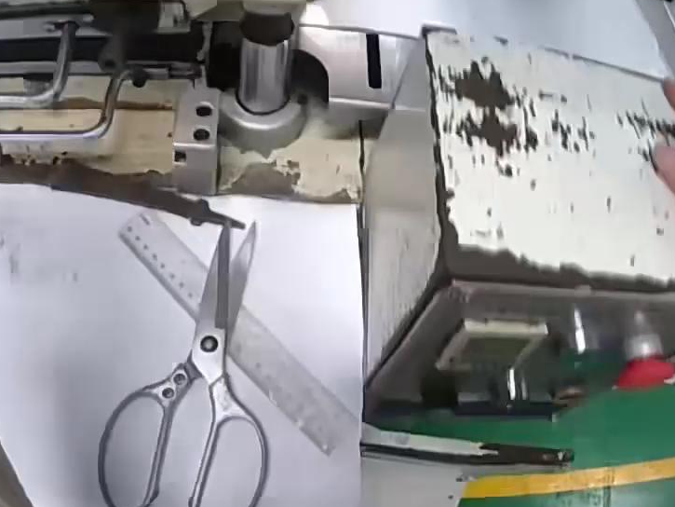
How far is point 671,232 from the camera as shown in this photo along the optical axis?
0.902 ft

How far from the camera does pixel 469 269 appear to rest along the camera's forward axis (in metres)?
0.246

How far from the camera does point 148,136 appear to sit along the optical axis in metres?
0.431

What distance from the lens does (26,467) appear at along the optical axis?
1.061 ft

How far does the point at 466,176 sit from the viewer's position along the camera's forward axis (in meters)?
0.263

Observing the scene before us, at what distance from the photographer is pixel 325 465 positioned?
1.177ft
